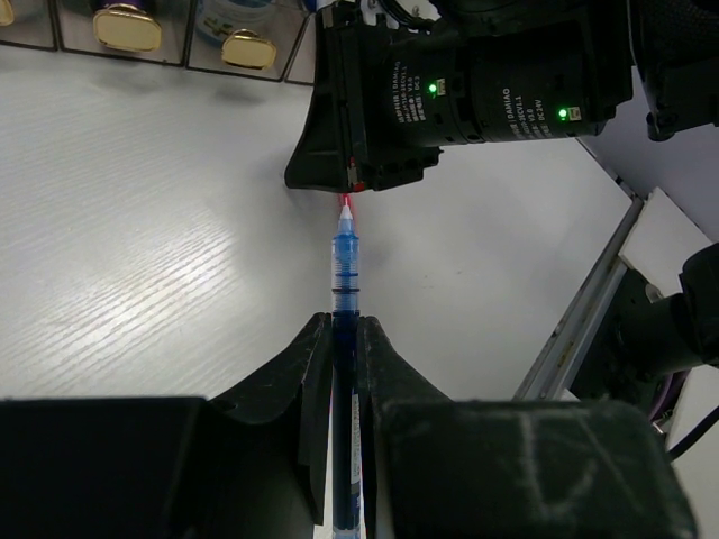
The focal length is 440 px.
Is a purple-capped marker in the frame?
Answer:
no
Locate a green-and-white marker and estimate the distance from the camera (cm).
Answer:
not in the image
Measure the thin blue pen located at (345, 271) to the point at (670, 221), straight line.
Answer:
around 59.2 centimeters
